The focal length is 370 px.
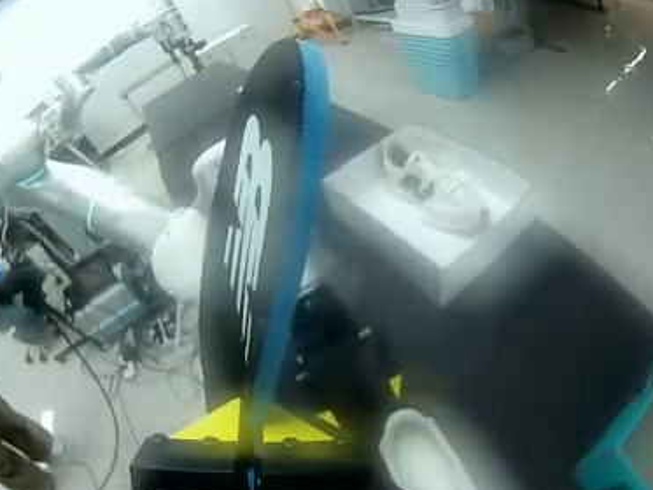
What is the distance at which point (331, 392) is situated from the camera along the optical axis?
456 mm

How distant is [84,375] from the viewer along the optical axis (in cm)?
178.7

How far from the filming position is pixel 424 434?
436 millimetres

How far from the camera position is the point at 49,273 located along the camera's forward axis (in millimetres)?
2616

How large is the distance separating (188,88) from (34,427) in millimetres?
2320

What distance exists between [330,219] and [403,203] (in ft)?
0.587

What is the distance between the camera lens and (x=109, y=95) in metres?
3.510

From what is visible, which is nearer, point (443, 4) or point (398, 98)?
point (443, 4)

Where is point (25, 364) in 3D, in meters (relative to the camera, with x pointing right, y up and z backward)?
(-2.275, -0.918, -2.031)

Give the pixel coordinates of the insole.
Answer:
(259, 217)

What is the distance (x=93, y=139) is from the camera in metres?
3.659

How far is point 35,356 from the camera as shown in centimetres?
204.9

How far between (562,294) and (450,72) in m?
2.202

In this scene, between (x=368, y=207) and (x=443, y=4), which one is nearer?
(x=368, y=207)

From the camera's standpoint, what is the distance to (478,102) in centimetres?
240.7

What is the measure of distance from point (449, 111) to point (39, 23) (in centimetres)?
405.5

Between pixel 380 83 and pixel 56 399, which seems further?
pixel 380 83

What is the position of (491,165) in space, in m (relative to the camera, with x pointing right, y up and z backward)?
(0.347, 0.165, -0.704)
